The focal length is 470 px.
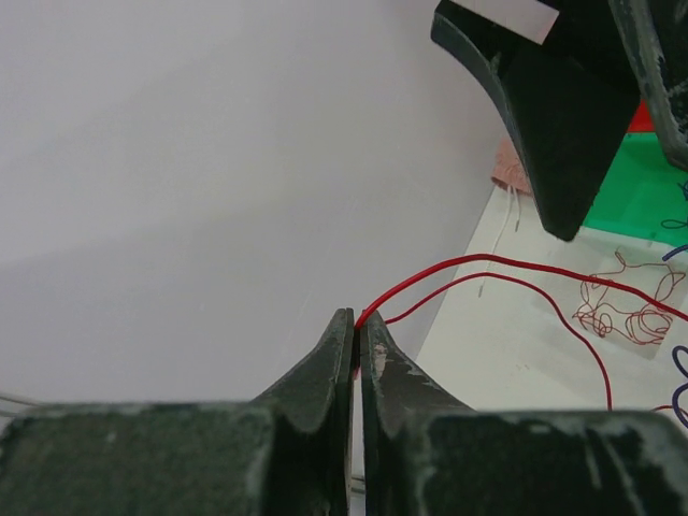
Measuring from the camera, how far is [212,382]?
0.778 m

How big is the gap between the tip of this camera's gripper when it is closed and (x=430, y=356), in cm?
71.6

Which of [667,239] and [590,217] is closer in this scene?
[667,239]

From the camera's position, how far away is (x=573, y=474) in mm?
30

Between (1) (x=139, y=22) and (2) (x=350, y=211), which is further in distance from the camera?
(2) (x=350, y=211)

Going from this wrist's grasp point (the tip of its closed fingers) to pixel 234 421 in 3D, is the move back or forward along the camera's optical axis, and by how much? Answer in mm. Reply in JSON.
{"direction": "back", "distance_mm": 116}

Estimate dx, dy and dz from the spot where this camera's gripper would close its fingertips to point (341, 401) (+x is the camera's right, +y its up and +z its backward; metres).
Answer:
(-0.005, -0.006, 0.068)

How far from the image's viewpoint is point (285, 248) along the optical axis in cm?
78.2

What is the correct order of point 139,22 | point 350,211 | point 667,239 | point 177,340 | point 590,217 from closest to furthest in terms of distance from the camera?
point 667,239 → point 590,217 → point 139,22 → point 177,340 → point 350,211

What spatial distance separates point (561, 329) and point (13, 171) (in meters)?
0.773

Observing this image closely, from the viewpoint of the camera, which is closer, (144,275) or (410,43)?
(144,275)

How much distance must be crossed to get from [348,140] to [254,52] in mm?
200

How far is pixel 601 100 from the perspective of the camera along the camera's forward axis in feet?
0.633

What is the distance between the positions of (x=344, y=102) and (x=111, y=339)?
0.526 metres

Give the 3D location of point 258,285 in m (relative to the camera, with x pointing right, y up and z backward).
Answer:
(-0.140, -0.046, -0.778)

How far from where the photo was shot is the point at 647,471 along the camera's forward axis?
0.030m

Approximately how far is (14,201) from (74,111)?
0.492 ft

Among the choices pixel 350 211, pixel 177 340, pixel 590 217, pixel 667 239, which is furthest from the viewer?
pixel 350 211

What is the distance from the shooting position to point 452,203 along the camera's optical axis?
0.863 metres

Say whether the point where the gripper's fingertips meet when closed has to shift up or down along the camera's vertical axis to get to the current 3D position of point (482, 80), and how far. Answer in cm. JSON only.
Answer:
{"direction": "up", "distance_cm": 10.1}

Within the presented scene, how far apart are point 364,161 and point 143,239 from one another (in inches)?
14.80

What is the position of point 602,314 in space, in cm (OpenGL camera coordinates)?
(31.6, -6.9, -55.0)

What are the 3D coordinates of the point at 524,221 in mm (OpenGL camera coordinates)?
(295, 59, -746)

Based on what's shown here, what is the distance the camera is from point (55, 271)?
68.5 centimetres

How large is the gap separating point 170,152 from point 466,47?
1.954 feet

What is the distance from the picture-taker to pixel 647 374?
0.477 metres

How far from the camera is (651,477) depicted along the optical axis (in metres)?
0.029
